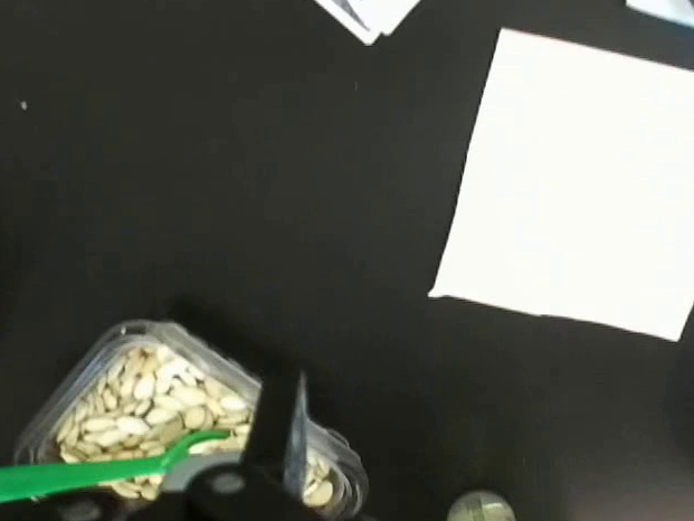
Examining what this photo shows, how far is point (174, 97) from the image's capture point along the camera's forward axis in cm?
46.8

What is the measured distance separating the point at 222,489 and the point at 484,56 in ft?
1.259

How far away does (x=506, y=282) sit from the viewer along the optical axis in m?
0.502

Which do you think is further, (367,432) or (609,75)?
(367,432)

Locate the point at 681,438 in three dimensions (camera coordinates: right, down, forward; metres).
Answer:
(0.226, 0.121, 0.542)

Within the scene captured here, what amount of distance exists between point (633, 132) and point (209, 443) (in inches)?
12.16

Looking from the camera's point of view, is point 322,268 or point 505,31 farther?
point 322,268

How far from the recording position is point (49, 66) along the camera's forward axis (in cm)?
46.5

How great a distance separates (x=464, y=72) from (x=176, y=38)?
0.159 meters

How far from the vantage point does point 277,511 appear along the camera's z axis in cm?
10.6

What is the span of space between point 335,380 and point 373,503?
0.331 ft

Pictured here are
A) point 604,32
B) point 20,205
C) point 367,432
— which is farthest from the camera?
point 367,432

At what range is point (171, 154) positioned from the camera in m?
0.479

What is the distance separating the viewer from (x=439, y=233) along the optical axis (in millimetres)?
492

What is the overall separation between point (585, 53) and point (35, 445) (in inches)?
15.15

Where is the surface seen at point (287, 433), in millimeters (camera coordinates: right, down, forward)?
(-9, 28, 130)

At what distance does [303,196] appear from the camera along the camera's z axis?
48.6 cm

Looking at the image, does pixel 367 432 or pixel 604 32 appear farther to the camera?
pixel 367 432

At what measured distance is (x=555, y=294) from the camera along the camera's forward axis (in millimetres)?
505

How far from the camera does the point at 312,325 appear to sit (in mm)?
516

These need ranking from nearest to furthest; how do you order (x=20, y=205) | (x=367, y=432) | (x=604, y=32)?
(x=604, y=32) < (x=20, y=205) < (x=367, y=432)

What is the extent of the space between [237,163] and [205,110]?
0.114 feet

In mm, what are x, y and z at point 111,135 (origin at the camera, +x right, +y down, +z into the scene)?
(-134, -71, 476)
